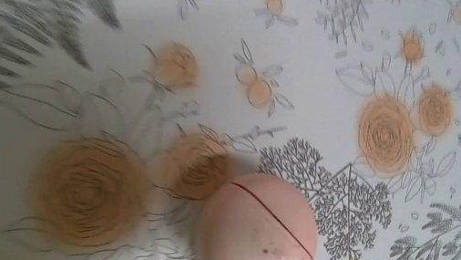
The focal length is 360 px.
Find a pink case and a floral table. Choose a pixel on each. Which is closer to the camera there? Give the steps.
Pink case: at (256, 238), depth ≈ 12.1 cm
Floral table: at (431, 39), depth ≈ 20.3 cm
Compare the depths: 12.1 < 20.3
Answer: pink case
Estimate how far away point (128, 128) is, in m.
0.13
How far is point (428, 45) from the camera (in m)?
0.20
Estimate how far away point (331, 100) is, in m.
0.17
